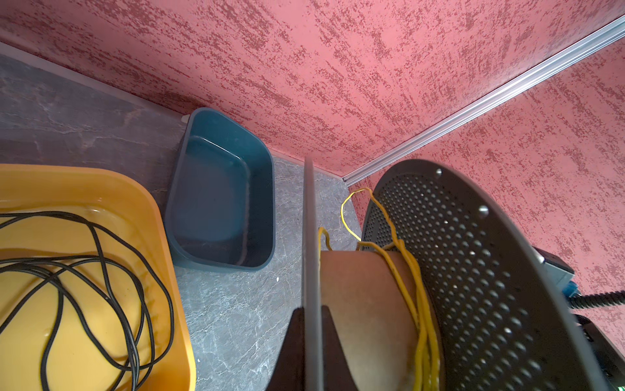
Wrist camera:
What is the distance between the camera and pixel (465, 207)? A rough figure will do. I'd estimate 3 inches.
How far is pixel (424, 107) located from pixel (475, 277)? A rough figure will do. It's about 25 inches.
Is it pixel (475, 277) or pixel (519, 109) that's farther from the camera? Pixel (519, 109), it's more distant.
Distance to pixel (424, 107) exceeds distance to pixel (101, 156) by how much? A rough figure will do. Close to 13 inches.
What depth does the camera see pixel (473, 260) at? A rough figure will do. 3 inches, roughly.
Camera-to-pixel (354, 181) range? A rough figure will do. 36 inches.
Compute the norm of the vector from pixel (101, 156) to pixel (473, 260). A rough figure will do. My estimate is 15 inches.
